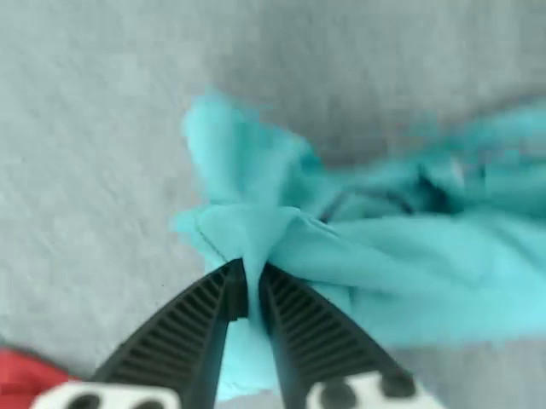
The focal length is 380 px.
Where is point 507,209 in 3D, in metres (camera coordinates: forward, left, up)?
(0.202, -0.123, -0.002)

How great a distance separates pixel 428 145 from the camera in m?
0.236

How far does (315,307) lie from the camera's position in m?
0.108

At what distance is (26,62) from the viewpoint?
0.263 meters

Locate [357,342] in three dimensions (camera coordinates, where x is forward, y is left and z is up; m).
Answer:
(0.092, -0.020, -0.033)

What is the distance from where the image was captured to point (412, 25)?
233mm

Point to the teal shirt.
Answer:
(384,256)

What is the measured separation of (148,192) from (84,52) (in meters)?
0.103

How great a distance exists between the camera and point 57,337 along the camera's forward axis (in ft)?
0.898

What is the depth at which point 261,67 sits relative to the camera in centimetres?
24.5

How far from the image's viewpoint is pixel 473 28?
228 millimetres

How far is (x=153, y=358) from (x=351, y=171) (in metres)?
0.182

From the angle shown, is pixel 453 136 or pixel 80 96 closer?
pixel 453 136

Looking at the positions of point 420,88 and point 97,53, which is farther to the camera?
point 97,53

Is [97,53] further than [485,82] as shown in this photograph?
Yes

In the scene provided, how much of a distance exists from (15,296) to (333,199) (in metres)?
0.237

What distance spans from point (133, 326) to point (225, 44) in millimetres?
199

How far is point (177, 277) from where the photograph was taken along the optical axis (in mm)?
261
